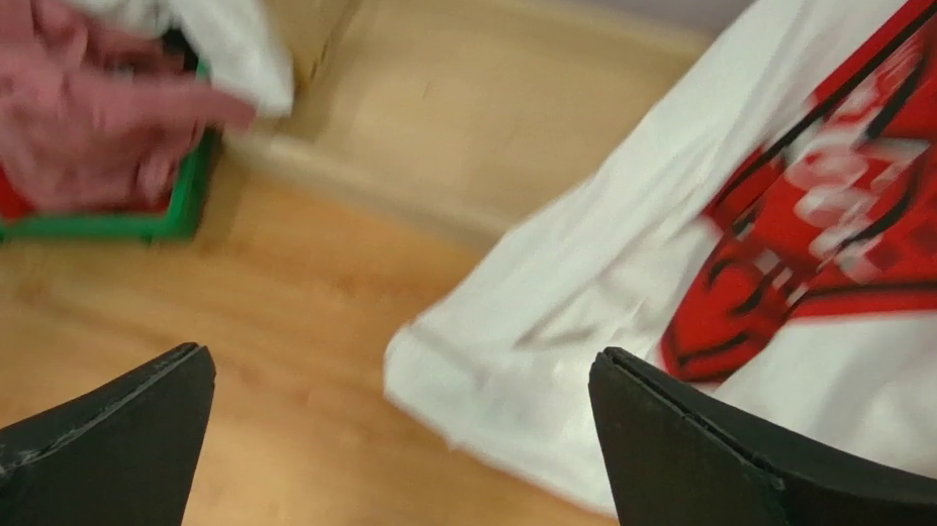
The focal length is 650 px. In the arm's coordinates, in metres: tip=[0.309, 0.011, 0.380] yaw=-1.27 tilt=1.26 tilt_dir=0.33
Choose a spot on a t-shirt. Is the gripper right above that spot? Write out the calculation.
T-shirt: at (827, 223)
Spot straight below the gripper: (445, 483)
Offset right in the picture ≈ 0.222 m
Offset up in the picture ≈ 0.124 m
Picture right, in the arm's axes = (cos(yaw), sin(yaw)) = (cos(-1.27), sin(-1.27)) = (0.296, -0.955)
Picture up, in the arm's axes = (-sin(yaw), cos(yaw)) = (0.955, 0.296)
Move = offset right * picture right + offset up * picture up = 0.222 * (0.296, -0.955) + 0.124 * (0.955, 0.296) = (0.184, -0.175) m
Target = tip + move = (0.309, 0.011) + (0.184, -0.175) = (0.493, -0.164) m
Distance to move = sqrt(0.184^2 + (-0.175)^2) = 0.254 m
Lined up (within 0.02 m)? 0.254 >= 0.02, so no
